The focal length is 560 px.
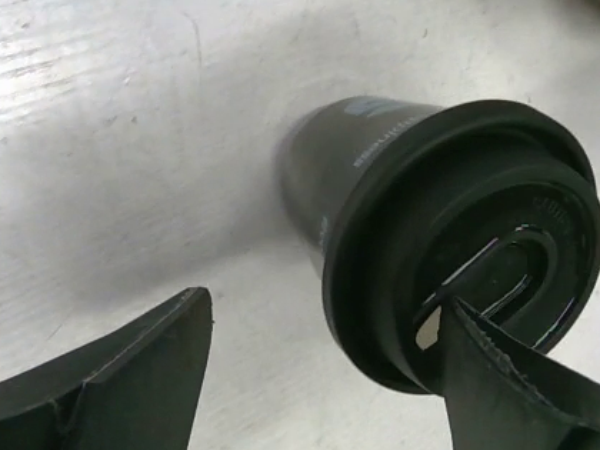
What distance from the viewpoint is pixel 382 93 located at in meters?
0.246

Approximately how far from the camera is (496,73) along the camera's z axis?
270 mm

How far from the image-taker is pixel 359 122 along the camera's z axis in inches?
7.32

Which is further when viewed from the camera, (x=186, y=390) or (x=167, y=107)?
(x=167, y=107)

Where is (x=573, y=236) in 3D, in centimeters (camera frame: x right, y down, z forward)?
(7.6, 0.3, 15.0)

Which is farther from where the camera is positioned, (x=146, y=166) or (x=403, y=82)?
(x=403, y=82)

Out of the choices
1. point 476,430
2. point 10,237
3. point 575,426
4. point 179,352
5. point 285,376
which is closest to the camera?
point 575,426

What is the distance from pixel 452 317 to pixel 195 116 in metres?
0.130

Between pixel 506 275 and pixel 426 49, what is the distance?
5.45 inches

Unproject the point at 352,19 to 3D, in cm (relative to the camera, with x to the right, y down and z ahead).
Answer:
(2.2, -8.6, 23.5)

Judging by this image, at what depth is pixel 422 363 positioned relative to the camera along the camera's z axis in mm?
142

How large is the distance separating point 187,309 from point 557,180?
0.314 feet

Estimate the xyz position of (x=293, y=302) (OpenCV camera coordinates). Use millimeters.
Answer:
(-2, 33, 243)

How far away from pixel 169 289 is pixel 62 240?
42 mm

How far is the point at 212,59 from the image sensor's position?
215 mm

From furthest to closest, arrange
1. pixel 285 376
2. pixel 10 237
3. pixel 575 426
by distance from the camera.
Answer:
pixel 285 376, pixel 10 237, pixel 575 426

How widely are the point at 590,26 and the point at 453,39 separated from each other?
93 mm

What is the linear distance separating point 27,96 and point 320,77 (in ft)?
0.354

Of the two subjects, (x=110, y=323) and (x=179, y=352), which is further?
(x=110, y=323)

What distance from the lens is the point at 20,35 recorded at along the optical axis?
0.621 ft

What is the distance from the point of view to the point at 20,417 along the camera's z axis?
6.8 cm

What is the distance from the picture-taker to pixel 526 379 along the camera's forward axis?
8.5 cm

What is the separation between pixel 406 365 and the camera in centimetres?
13.9
